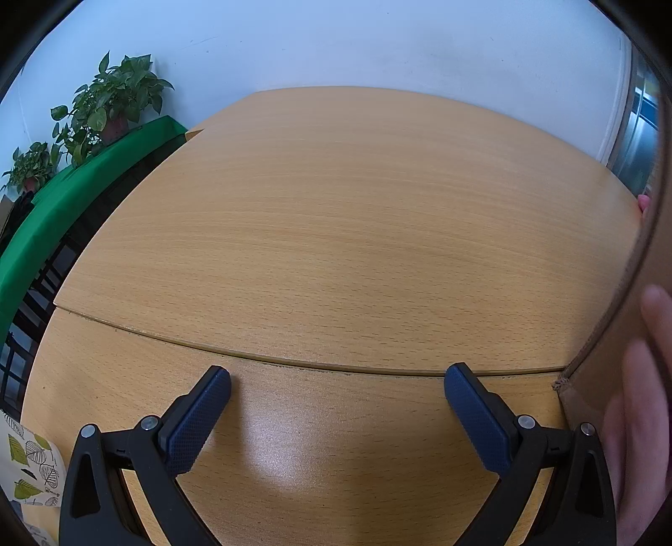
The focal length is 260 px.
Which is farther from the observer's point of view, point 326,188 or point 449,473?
point 326,188

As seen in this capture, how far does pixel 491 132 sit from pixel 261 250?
46.9cm

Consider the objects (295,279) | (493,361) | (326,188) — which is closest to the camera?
(493,361)

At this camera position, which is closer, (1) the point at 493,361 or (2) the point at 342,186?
(1) the point at 493,361

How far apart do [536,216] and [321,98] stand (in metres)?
0.486

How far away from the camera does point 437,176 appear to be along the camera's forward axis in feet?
0.714

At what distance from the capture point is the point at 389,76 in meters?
0.541

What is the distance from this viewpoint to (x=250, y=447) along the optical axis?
0.092m

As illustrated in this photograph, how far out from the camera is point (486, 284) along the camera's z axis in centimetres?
14.0

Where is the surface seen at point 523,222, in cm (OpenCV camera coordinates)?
(16.9, -6.1, 18.0)

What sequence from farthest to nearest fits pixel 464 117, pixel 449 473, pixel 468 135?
1. pixel 464 117
2. pixel 468 135
3. pixel 449 473

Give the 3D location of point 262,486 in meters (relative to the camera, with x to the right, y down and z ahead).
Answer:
(-0.031, 0.082, 0.081)

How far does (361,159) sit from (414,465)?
255 mm

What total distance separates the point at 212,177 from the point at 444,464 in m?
0.296

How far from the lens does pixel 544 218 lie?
0.188 m

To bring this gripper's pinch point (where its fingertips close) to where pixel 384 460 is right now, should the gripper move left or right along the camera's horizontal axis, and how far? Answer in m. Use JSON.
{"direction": "right", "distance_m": 0.020}

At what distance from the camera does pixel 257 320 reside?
0.129m

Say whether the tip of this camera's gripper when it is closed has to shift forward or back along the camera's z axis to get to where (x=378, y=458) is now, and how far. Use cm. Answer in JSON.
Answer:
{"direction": "back", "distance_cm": 4.2}

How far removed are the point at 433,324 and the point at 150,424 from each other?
13.3 centimetres

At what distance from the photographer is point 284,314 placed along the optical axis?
5.17 inches

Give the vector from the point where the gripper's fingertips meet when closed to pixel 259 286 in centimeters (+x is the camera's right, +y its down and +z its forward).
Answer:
(-4.3, -3.7, 1.2)

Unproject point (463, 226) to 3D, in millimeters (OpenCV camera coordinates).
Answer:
(96, -48, 172)

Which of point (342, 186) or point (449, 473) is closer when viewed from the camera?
point (449, 473)

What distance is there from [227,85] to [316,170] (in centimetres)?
73.1

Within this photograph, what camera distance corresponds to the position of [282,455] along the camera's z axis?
0.090 meters

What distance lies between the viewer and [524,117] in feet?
1.721

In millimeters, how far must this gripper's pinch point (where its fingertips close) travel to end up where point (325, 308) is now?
26
